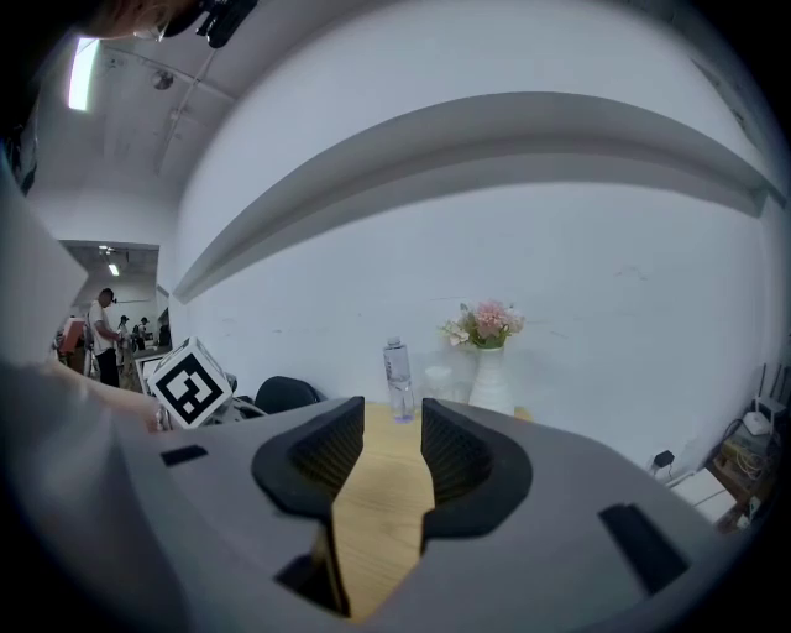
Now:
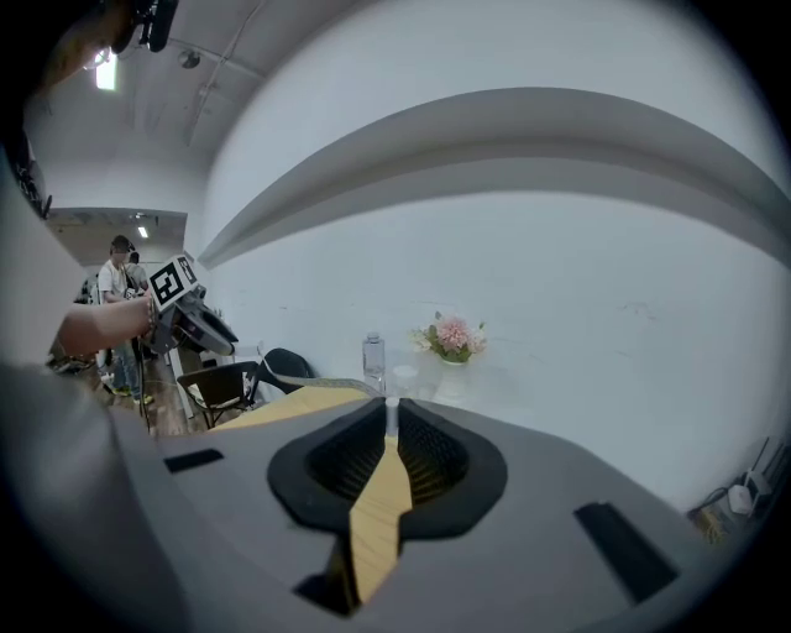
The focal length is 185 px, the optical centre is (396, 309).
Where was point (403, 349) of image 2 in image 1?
[427, 351]
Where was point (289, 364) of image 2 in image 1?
[292, 391]
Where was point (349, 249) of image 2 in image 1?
[351, 256]
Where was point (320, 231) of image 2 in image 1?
[316, 243]
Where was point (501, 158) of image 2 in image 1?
[495, 157]
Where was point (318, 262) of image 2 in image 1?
[316, 275]
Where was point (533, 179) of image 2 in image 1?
[526, 173]
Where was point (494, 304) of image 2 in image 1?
[513, 289]
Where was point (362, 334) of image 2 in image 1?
[381, 342]
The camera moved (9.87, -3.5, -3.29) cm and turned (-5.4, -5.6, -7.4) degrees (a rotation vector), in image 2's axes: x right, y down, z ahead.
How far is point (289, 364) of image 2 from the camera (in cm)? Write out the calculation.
Match in image 1: (292, 391)
Lens distortion: too large to triangulate
Estimated depth ≈ 75.3 cm
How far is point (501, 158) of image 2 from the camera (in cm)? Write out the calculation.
Match in image 1: (495, 157)
Lens distortion: too large to triangulate
Estimated depth ≈ 35.5 cm
